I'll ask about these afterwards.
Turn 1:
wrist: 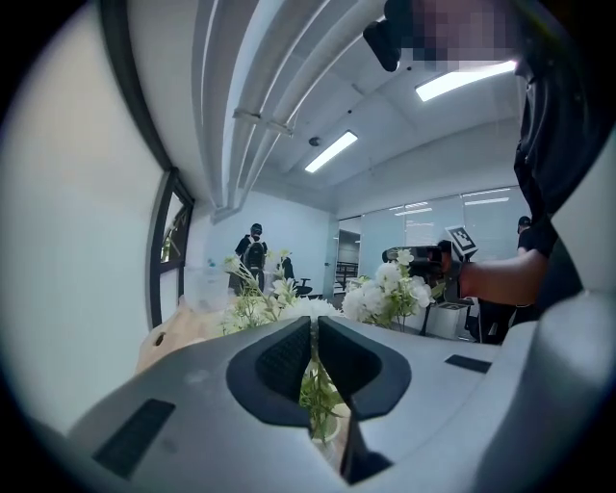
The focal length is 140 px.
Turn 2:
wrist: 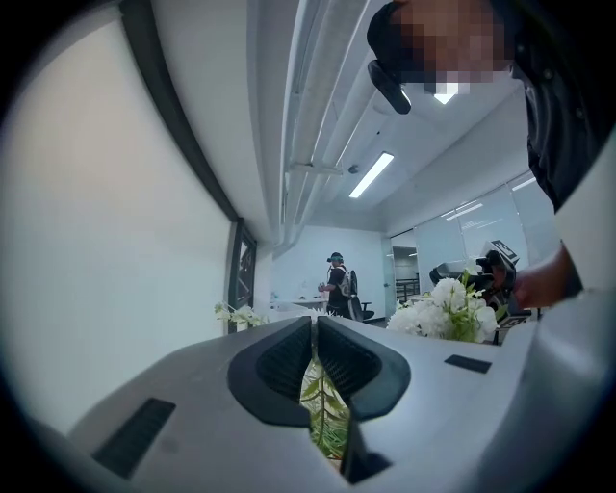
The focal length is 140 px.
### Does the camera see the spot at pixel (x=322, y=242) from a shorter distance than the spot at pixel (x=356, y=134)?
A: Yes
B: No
B

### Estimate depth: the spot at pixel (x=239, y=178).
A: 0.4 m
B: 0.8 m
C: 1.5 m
B

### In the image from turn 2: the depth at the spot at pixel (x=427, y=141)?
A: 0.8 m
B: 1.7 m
B

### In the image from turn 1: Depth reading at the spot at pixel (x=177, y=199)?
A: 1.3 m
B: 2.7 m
A

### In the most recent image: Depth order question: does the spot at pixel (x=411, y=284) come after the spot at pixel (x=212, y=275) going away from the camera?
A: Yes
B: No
A

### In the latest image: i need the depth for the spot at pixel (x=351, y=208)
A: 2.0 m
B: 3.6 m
B

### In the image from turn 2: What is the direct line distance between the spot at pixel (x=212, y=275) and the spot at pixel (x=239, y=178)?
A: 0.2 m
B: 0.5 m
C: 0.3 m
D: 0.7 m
D

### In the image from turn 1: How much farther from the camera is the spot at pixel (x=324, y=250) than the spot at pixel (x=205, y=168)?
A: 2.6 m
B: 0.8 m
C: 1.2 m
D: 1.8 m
A

